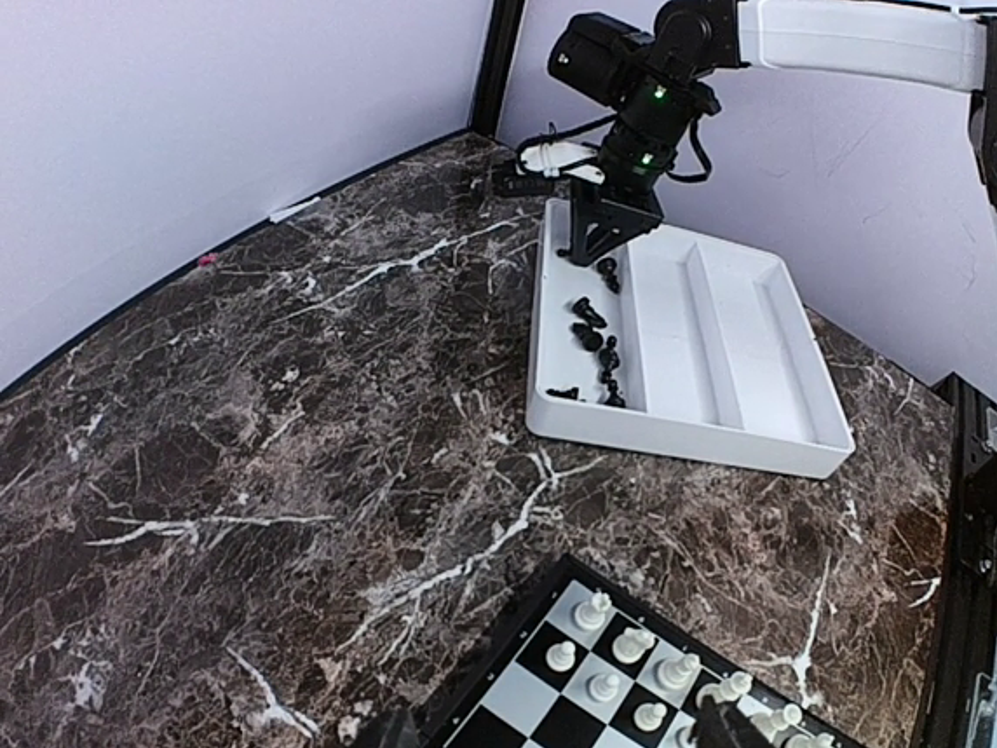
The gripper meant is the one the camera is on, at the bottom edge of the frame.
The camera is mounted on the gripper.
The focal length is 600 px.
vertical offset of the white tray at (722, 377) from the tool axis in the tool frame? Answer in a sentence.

The up/down move of the end effector in its own frame that lines it up with the white tray at (722, 377) is 3.2 in down.

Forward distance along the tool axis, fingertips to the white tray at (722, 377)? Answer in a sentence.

Ignoring sideways offset, the white tray is ahead of the fingertips along the tool axis by 15.8 in.

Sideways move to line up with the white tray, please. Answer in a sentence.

For the fingers to line up with the white tray, the hand should shift 5.8 in right.

